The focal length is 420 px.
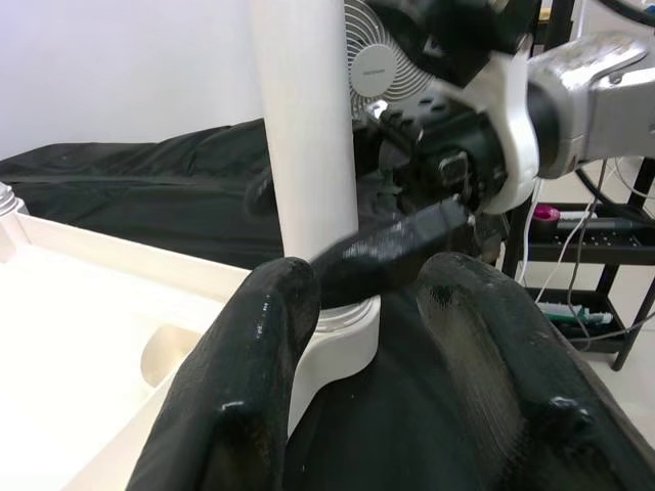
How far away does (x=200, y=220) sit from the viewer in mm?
390

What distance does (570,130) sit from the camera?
0.188 m

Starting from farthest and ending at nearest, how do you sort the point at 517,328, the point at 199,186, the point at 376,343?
the point at 199,186
the point at 376,343
the point at 517,328

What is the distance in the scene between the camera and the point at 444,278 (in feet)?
0.281

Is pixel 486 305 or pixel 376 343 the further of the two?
pixel 376 343

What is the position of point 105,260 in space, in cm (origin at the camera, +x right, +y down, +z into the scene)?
(-16.4, 1.2, 29.9)

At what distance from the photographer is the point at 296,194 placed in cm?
19.0

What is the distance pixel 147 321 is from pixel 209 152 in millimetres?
306

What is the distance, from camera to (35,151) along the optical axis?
0.564 m

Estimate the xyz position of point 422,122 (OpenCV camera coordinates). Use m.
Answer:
(0.038, -0.051, 0.175)

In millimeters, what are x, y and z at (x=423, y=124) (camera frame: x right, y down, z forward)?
(38, -50, 174)

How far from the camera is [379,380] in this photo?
0.229m

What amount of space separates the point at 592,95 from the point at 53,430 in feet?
0.989

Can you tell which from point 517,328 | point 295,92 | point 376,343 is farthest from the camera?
point 376,343

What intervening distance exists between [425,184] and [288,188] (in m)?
0.062

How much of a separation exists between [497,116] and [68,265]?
0.319m

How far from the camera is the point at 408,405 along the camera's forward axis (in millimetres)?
212

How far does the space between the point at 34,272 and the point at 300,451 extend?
0.260m

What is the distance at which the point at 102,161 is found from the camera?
0.556 metres

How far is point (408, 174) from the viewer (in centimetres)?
18.1

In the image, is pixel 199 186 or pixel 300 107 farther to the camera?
pixel 199 186

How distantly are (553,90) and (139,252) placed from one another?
0.254 metres
